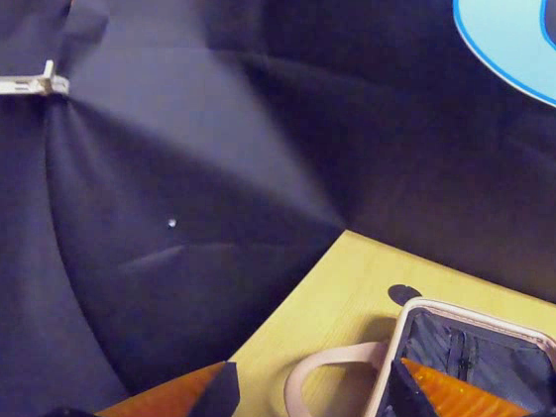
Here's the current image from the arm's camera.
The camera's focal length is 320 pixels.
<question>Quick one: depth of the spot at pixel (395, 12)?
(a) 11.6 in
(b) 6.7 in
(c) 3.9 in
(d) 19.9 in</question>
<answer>(a) 11.6 in</answer>
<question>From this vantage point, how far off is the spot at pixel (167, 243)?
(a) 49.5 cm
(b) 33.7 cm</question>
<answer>(a) 49.5 cm</answer>
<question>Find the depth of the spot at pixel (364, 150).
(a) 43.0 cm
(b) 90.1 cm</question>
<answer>(a) 43.0 cm</answer>
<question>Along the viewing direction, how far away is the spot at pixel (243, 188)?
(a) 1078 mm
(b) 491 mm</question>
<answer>(b) 491 mm</answer>
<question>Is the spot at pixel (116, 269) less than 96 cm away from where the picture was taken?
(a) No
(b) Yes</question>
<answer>(b) Yes</answer>
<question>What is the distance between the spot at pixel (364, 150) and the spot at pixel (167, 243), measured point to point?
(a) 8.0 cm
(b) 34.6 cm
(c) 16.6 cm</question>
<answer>(b) 34.6 cm</answer>
